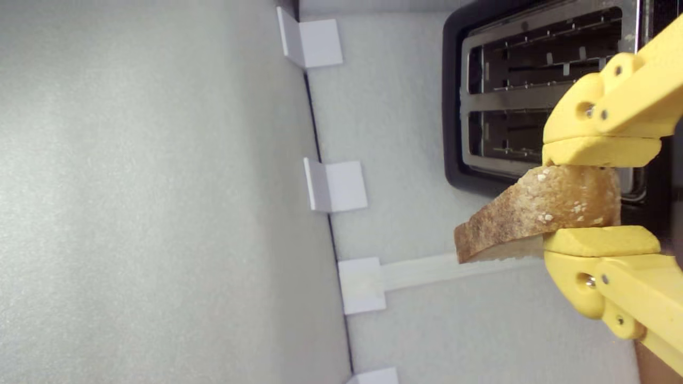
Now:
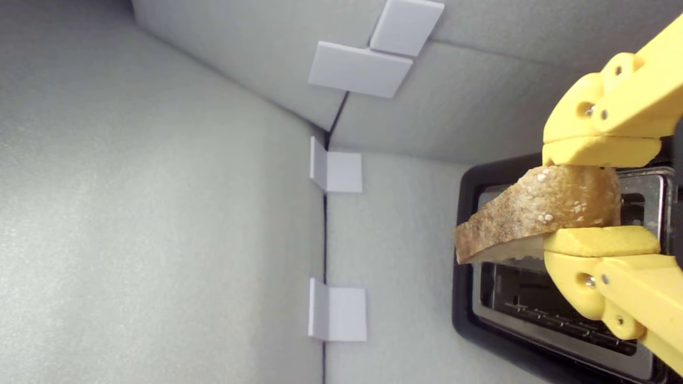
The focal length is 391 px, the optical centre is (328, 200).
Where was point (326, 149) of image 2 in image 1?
[298, 22]
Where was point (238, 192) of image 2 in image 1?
[210, 83]
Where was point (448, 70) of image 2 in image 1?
out of view
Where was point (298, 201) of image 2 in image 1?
[276, 84]
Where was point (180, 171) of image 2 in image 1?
[144, 69]
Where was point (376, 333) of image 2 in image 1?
[376, 199]
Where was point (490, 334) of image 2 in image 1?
[480, 179]
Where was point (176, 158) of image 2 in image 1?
[135, 56]
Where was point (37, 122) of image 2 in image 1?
out of view
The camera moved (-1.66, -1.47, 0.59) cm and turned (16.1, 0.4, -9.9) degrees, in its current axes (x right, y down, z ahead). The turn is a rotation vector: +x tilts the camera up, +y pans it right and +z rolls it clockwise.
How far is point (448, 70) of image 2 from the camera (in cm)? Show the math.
In image 1: out of view, so can't triangulate
Estimated depth ≈ 50.6 cm
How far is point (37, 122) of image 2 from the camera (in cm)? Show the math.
In image 1: out of view, so can't triangulate
Estimated depth ≈ 31.0 cm
